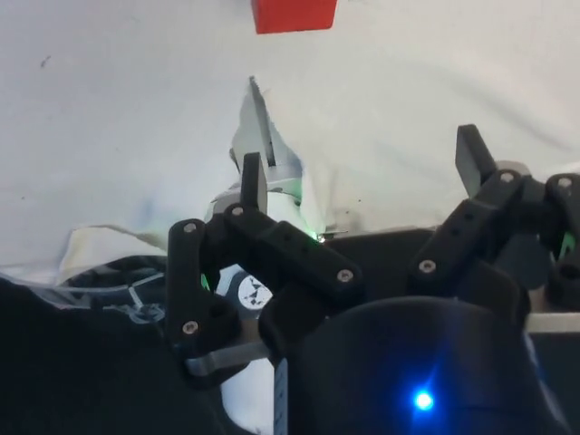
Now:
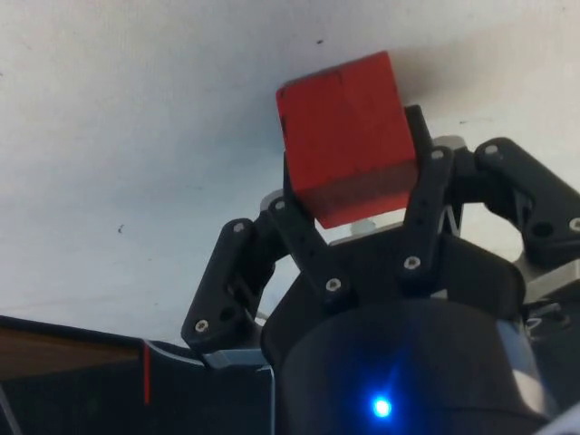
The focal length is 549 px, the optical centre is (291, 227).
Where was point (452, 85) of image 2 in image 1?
out of view
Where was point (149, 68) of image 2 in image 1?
out of view
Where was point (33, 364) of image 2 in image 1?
out of view
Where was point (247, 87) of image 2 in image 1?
out of view
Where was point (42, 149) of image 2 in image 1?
out of view
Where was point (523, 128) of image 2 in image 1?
[384, 19]
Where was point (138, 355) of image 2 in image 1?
out of view
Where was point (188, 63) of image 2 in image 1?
out of view
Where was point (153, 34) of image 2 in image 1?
out of view
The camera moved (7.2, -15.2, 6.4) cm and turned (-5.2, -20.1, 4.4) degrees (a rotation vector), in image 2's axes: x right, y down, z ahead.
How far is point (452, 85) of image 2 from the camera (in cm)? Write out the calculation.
Match in image 1: out of view, so can't triangulate
Estimated depth ≈ 25.2 cm
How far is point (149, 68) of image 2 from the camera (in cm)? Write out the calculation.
Match in image 1: out of view, so can't triangulate
Estimated depth ≈ 22.0 cm
